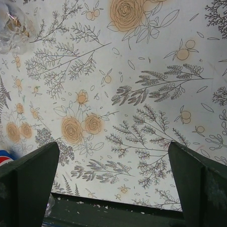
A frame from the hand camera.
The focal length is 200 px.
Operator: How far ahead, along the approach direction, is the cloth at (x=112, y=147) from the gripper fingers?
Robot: 6 cm
